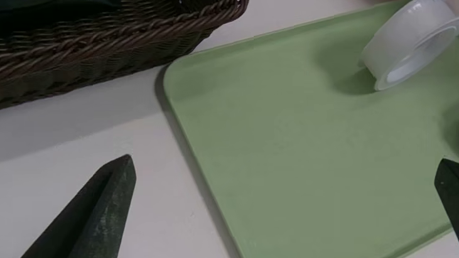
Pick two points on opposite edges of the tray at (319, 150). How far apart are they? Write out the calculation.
Real size ≈ 27.1 cm
Edges: (304, 24), (410, 251)
Apparent size = sqrt((410 - 304)^2 + (251 - 24)^2) = 251 px
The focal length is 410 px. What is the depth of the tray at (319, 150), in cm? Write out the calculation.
Depth = focal length * real size / apparent size = 410 * 27.1 / 251 = 44.3 cm
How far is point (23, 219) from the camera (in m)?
0.334
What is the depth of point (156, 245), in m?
0.348
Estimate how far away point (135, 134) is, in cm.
38.1
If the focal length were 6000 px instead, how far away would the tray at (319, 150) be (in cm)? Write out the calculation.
Depth = focal length * real size / apparent size = 6000 * 27.1 / 251 = 647.8 cm
